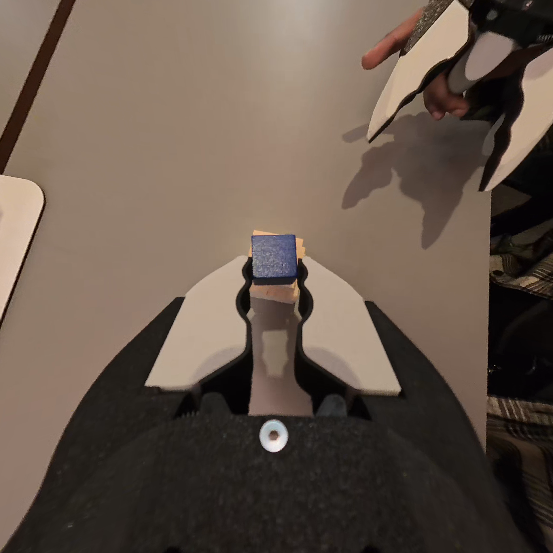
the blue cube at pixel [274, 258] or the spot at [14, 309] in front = the blue cube at pixel [274, 258]
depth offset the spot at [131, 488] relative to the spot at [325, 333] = -37 millimetres
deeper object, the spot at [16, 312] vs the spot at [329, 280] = the spot at [16, 312]
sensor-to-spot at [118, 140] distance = 284 millimetres
